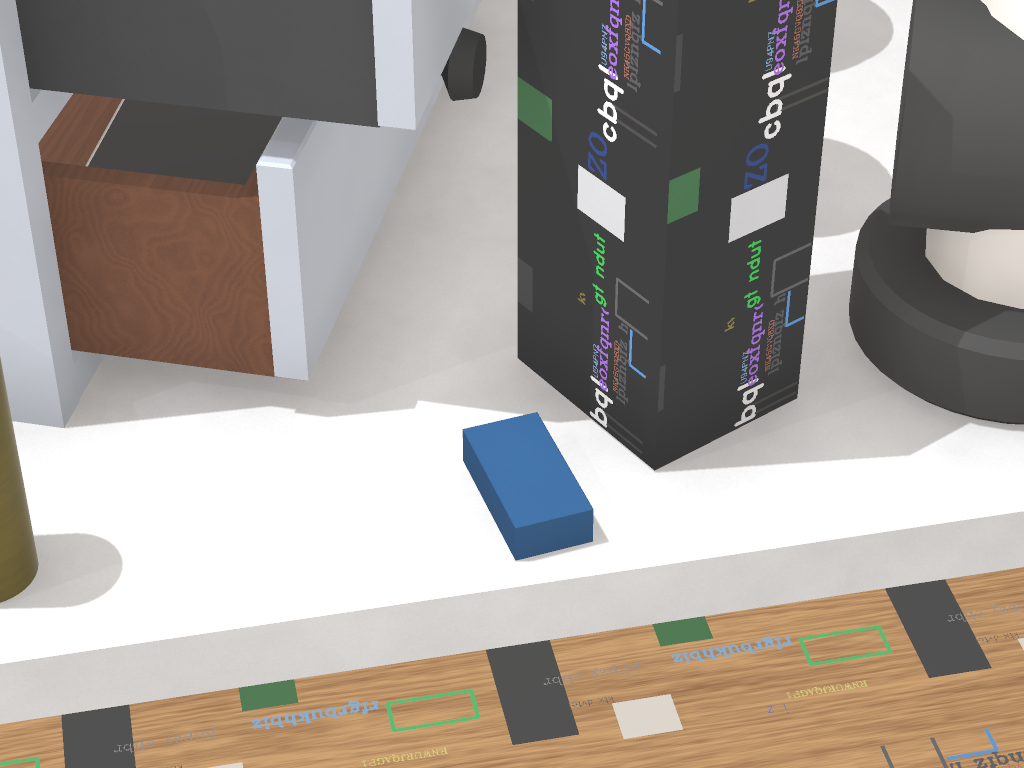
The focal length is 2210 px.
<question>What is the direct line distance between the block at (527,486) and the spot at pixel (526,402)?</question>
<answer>They're about 6.3cm apart.</answer>
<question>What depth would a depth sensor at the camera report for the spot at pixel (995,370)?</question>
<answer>The depth is 74.4cm.</answer>
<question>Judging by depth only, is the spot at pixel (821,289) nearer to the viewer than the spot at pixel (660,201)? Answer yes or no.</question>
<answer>no</answer>
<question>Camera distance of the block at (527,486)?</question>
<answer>About 71.4cm from the camera.</answer>
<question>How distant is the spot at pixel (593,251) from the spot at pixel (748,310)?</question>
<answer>I get 5.5cm.</answer>
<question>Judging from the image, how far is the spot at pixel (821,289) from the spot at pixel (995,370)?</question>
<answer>Straight line: 9.7cm.</answer>
